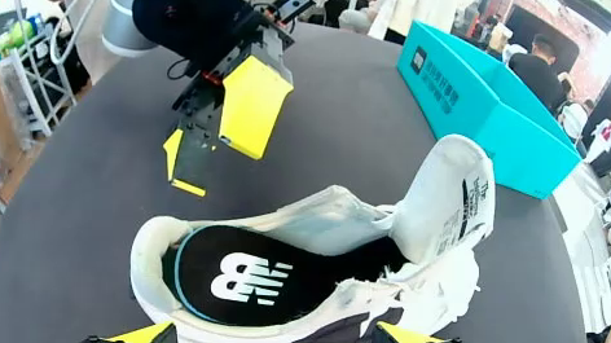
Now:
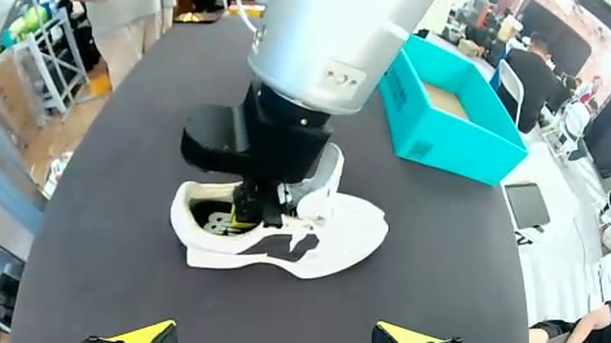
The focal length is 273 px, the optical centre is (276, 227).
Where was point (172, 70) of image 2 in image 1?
[157, 70]
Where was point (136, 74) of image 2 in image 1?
[110, 78]
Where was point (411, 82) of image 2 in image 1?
[463, 75]
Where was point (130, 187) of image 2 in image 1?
[91, 223]
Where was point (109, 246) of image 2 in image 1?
[62, 315]
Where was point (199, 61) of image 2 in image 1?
hidden
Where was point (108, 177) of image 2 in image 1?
[63, 209]
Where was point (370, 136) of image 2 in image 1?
[417, 144]
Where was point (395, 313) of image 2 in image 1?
out of view
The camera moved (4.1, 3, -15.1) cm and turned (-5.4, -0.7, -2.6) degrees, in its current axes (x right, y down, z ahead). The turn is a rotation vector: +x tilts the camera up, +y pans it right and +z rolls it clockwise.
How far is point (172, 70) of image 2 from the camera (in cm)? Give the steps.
Match in image 1: (157, 70)
Lens distortion: too large to triangulate
Estimated depth: about 55.4 cm
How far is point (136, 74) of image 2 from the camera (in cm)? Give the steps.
Match in image 1: (110, 78)
Lens distortion: too large to triangulate
Estimated depth: about 54.3 cm
